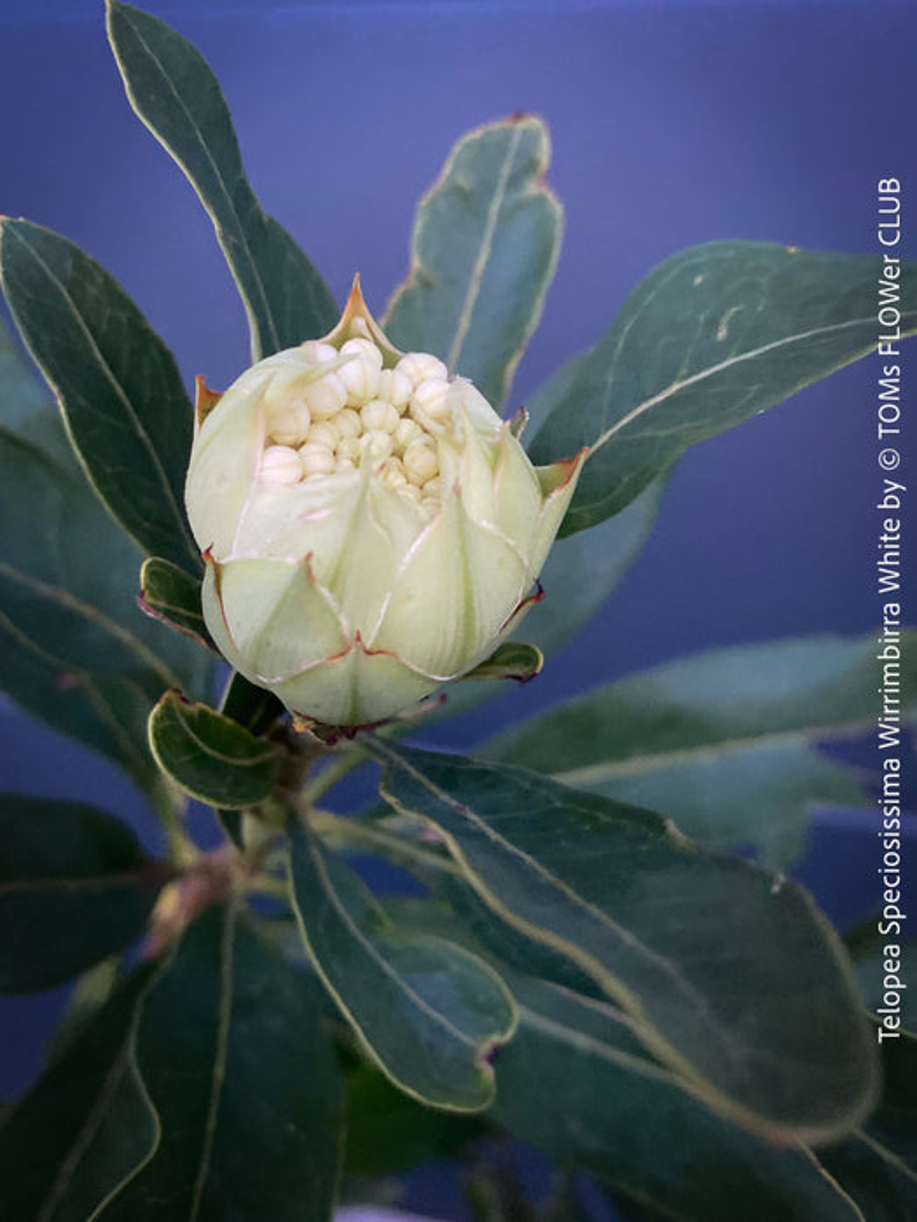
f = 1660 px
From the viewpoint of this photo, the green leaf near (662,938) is 22 centimetres away.
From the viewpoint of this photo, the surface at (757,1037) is 21 centimetres away.
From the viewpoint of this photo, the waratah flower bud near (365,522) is 23 centimetres away.
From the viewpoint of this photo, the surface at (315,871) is 29 centimetres away.
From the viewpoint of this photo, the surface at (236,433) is 24 centimetres away.
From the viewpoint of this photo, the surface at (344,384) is 25 centimetres away.
